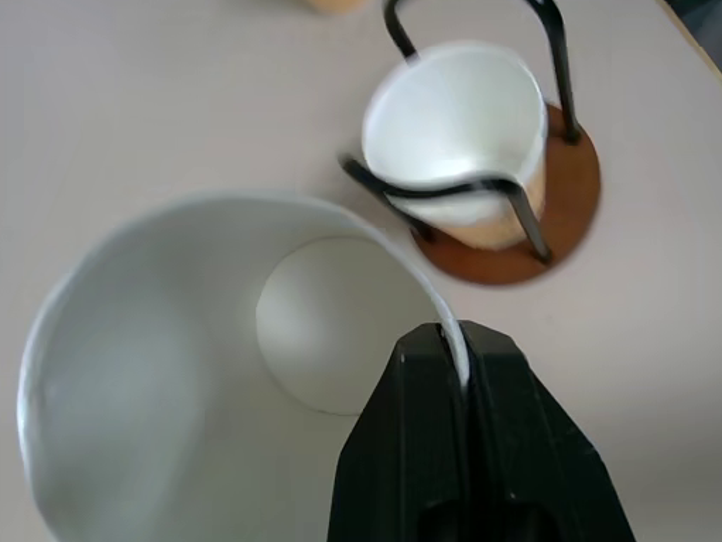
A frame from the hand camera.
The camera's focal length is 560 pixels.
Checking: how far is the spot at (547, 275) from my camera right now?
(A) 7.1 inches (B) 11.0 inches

(B)

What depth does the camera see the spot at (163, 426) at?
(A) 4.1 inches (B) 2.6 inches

(A)

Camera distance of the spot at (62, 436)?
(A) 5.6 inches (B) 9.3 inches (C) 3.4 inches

(C)

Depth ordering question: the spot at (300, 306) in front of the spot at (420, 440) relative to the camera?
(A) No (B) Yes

(A)

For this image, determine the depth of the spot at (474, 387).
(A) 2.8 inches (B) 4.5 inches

(A)

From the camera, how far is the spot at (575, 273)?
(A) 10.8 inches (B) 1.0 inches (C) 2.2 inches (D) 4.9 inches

(A)

